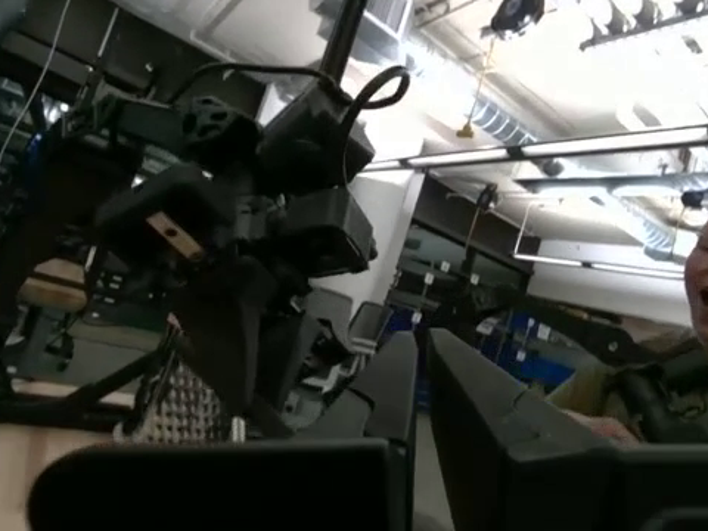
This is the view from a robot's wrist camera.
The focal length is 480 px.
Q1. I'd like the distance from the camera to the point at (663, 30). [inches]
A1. 77.1 inches

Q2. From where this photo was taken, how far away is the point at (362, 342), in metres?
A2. 4.001 metres

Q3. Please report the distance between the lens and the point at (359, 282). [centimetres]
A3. 508.2 centimetres

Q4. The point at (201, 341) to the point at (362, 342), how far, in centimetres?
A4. 378.5 centimetres

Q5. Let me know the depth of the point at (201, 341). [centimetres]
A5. 26.7 centimetres

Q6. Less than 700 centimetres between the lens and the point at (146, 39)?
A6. Yes

